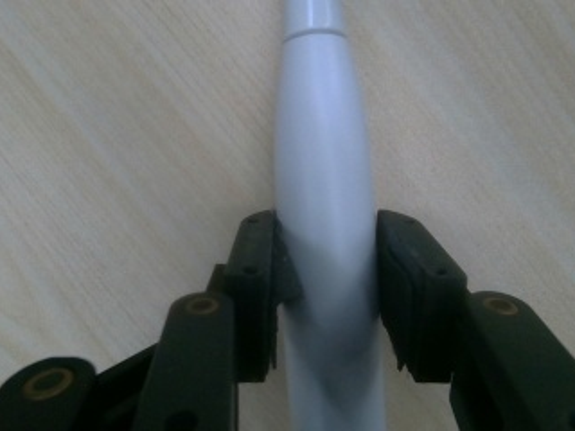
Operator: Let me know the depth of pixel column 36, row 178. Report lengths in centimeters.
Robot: 11.9 centimeters, roughly.
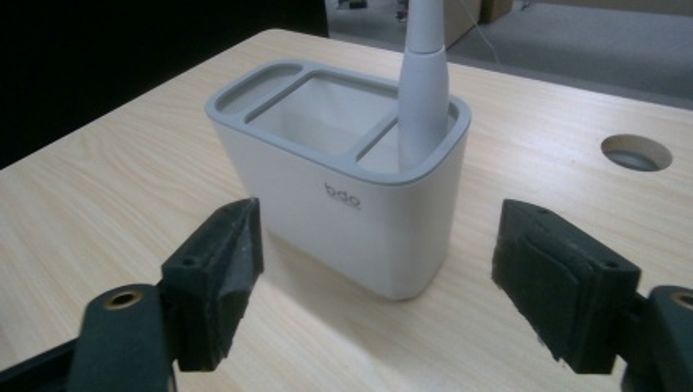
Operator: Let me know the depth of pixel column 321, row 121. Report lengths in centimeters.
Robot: 26.5 centimeters, roughly.
